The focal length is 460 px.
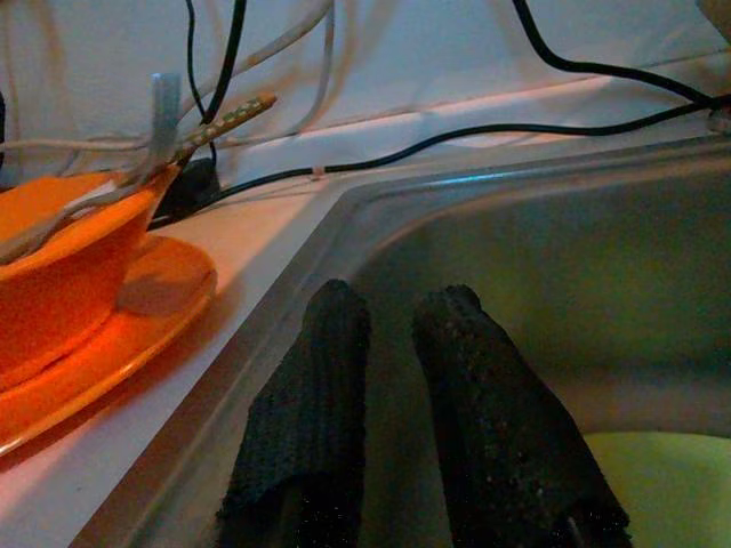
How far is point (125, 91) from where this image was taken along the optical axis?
39.9 cm

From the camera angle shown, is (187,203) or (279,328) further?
(187,203)

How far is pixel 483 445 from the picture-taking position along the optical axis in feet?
0.202

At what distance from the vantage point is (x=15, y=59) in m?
0.413

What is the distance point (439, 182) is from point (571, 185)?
0.082m

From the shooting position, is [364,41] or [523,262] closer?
[523,262]

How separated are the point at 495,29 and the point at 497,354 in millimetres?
313

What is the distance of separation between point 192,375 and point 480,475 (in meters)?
0.145

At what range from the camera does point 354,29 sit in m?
0.335

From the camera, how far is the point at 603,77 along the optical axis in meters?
0.310

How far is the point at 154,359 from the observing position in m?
0.194

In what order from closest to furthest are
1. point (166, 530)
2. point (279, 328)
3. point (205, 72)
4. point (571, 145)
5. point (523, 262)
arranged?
point (166, 530), point (279, 328), point (523, 262), point (571, 145), point (205, 72)

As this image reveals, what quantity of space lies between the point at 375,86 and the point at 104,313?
255 millimetres

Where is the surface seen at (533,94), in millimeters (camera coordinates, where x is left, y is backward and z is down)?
(-123, -330, -127)

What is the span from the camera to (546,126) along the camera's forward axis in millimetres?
331

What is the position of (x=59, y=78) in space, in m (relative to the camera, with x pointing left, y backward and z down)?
(0.278, -0.410, -0.173)

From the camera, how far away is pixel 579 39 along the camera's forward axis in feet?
1.006

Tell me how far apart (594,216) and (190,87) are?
0.326 meters

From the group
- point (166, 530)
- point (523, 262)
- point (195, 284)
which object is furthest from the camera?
point (523, 262)

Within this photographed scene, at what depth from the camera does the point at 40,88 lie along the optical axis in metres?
0.421

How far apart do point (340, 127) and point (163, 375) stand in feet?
0.854

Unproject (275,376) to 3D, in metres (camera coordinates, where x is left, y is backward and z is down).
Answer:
(0.015, -0.074, 0.018)

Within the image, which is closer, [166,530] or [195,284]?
[166,530]
